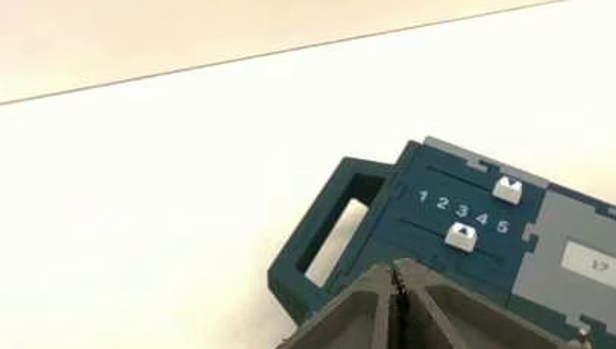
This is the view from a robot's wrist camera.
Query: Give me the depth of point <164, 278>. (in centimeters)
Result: 52.7
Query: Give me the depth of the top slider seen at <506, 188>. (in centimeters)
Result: 46.5
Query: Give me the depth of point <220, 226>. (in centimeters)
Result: 56.3
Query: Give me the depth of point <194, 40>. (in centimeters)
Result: 66.5
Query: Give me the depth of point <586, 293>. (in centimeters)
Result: 42.1
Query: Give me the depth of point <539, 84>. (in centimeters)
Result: 69.3
